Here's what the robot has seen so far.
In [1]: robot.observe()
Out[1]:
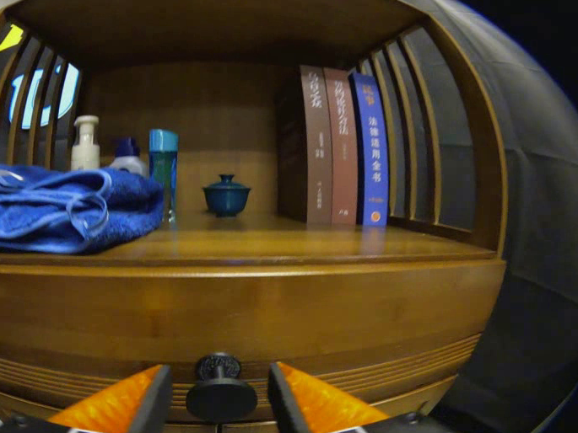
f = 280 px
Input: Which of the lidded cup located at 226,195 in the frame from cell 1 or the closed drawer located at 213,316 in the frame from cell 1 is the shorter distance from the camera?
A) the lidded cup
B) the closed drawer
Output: B)
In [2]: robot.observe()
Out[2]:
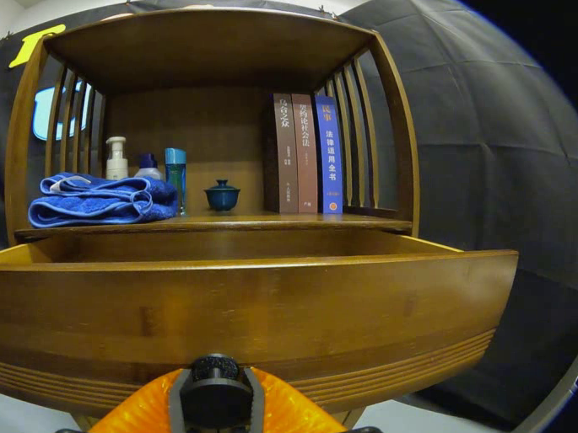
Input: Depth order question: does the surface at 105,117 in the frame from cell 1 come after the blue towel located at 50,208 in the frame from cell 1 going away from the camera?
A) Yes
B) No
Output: A)
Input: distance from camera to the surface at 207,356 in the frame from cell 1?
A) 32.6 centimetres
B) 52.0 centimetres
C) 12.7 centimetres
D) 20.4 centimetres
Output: C)
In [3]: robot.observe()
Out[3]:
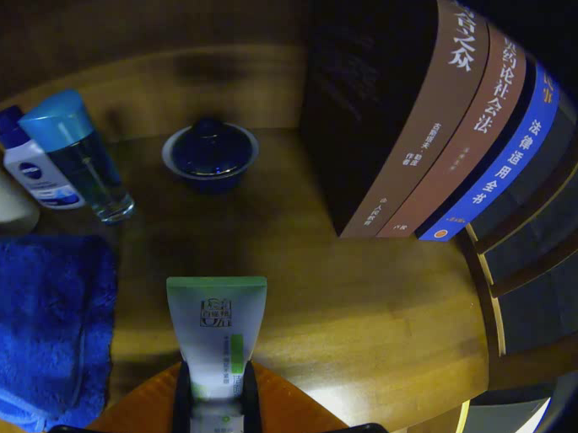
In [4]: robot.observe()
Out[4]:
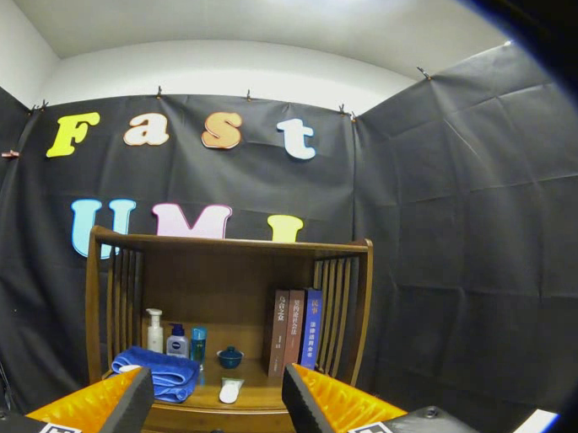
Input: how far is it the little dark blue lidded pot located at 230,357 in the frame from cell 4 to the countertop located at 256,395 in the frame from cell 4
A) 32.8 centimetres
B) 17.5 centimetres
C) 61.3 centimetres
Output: B)
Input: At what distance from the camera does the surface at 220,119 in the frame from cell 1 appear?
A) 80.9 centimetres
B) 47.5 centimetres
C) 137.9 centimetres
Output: B)
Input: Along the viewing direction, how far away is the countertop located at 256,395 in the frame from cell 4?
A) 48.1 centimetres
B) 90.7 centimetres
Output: A)
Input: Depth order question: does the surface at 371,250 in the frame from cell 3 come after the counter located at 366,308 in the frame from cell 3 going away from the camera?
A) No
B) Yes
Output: B)
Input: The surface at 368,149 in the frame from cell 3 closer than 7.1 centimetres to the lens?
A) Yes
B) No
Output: B)
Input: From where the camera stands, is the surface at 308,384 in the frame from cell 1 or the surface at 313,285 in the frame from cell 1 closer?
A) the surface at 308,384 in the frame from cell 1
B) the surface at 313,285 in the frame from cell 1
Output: A)
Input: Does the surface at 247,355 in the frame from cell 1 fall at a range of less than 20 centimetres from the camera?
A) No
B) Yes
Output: B)
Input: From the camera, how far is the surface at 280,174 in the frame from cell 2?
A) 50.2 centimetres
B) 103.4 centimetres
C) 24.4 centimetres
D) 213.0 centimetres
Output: A)
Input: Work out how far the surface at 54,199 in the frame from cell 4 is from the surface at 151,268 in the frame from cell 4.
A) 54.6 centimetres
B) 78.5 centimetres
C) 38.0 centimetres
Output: B)
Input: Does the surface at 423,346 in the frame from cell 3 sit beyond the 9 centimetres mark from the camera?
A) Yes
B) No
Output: A)
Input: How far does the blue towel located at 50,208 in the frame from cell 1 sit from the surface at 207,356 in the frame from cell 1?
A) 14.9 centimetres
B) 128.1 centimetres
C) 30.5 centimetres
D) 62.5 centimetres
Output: A)
